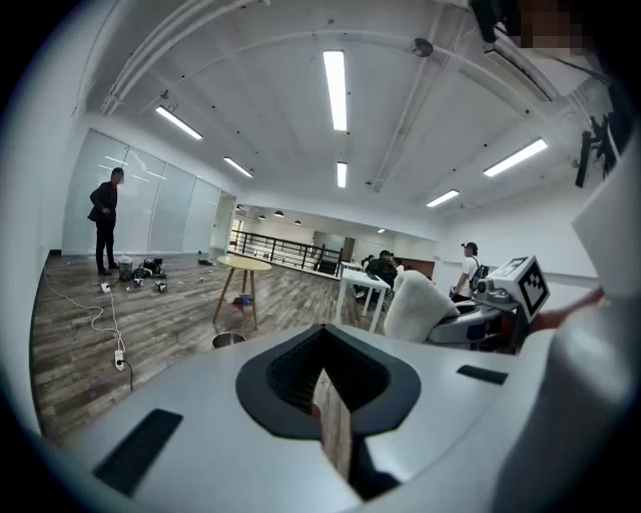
depth diff point (x=343, y=153) - point (x=402, y=131) ... 1.3 m.
point (x=363, y=214) distance from point (x=395, y=179) ... 1.5 m.
depth reading for point (x=395, y=179) ... 4.0 m.
point (x=262, y=250) camera depth ... 5.6 m.
depth of point (x=404, y=169) ... 3.4 m.
depth at point (x=363, y=214) ... 5.0 m.
estimated depth of point (x=412, y=164) ... 3.1 m.
